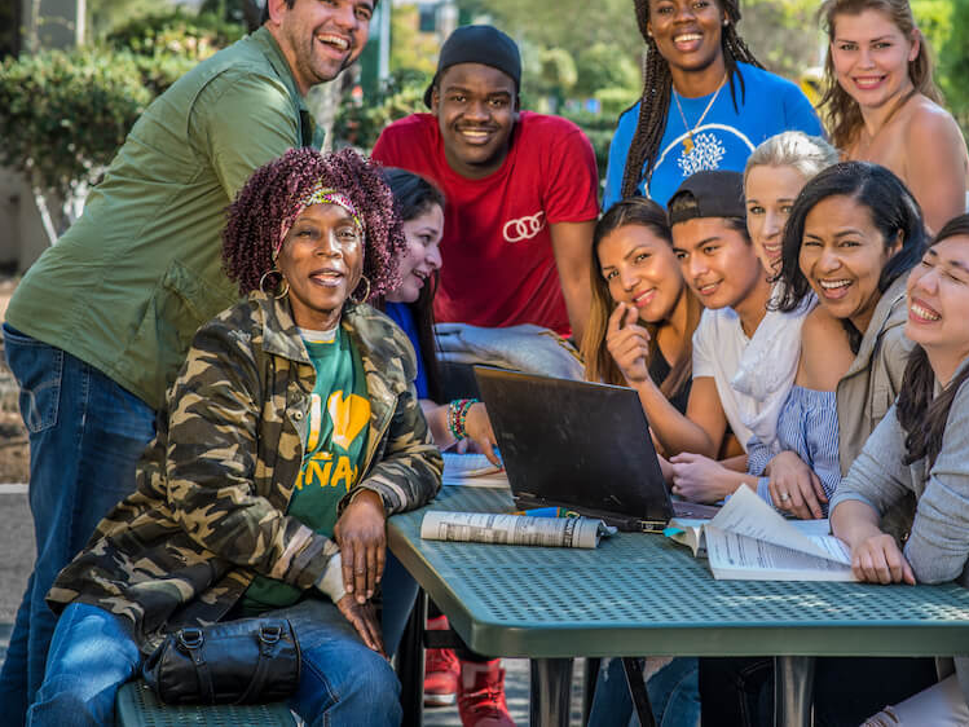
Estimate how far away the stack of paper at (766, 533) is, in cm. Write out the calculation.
Endpoints: (667, 536), (836, 538)
Physical span ≈ 31.5 cm
Apparent span = sqrt((836 - 667)^2 + (538 - 536)^2) = 169 px
Focal length ≈ 1530 px
Distance from the camera = focal length * physical span / apparent span = 1530 * 31.5 / 169 = 285.2 cm
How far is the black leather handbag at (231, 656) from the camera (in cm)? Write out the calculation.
Endpoints: (145, 662), (301, 662)
Physical span ≈ 30.8 cm
Apparent span = 301 - 145 = 156 px
Distance from the camera = focal length * physical span / apparent span = 1530 * 30.8 / 156 = 302.1 cm
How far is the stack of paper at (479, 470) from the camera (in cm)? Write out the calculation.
Endpoints: (443, 472), (507, 476)
Physical span ≈ 16.0 cm
Apparent span = sqrt((507 - 443)^2 + (476 - 472)^2) = 64 px
Distance from the camera = focal length * physical span / apparent span = 1530 * 16.0 / 64 = 382.5 cm
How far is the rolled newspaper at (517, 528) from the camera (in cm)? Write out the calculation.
Endpoints: (421, 524), (613, 534)
Physical span ≈ 37.6 cm
Apparent span = sqrt((613 - 421)^2 + (534 - 524)^2) = 192 px
Distance from the camera = focal length * physical span / apparent span = 1530 * 37.6 / 192 = 299.6 cm
